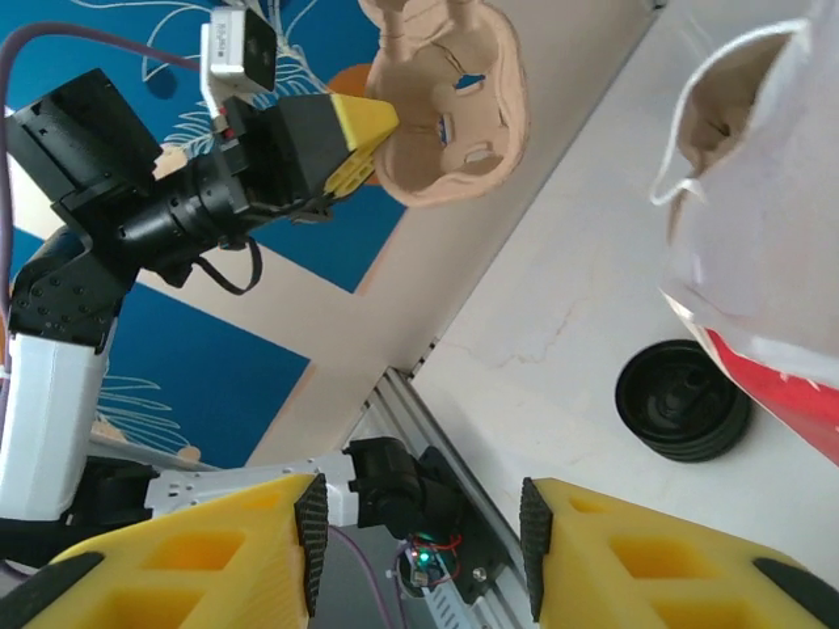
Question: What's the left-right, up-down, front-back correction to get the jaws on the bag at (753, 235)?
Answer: right: 147 millimeters, up: 1 millimeter, forward: 152 millimeters

